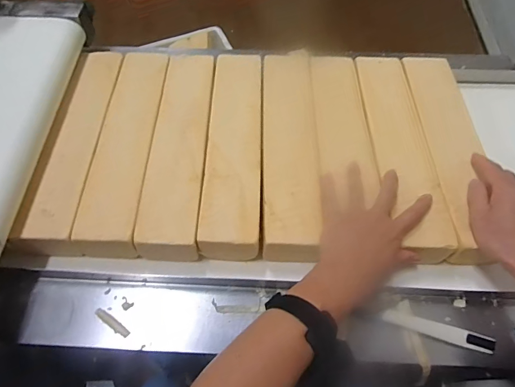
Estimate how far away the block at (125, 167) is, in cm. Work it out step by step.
Opposite edges: (136, 52), (103, 257)
True span parallel to the image plane: about 31.1 cm
Apparent span = sqrt((136 - 103)^2 + (257 - 52)^2) = 208 px
Focal length: about 380 px
Distance from the camera = focal length * true span / apparent span = 380 * 31.1 / 208 = 56.8 cm
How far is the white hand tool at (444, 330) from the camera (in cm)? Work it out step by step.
Opposite edges: (379, 314), (495, 347)
True span parallel to the image plane: about 14.1 cm
Apparent span = sqrt((495 - 379)^2 + (347 - 314)^2) = 121 px
Distance from the camera = focal length * true span / apparent span = 380 * 14.1 / 121 = 44.3 cm
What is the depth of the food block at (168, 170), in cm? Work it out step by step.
Opposite edges: (181, 54), (165, 259)
True span parallel to the image plane: about 30.8 cm
Apparent span = sqrt((181 - 165)^2 + (259 - 54)^2) = 206 px
Distance from the camera = focal length * true span / apparent span = 380 * 30.8 / 206 = 56.8 cm
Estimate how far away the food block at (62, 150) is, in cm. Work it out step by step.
Opposite edges: (86, 54), (43, 254)
True span parallel to the image plane: about 30.9 cm
Apparent span = sqrt((86 - 43)^2 + (254 - 54)^2) = 205 px
Distance from the camera = focal length * true span / apparent span = 380 * 30.9 / 205 = 57.3 cm
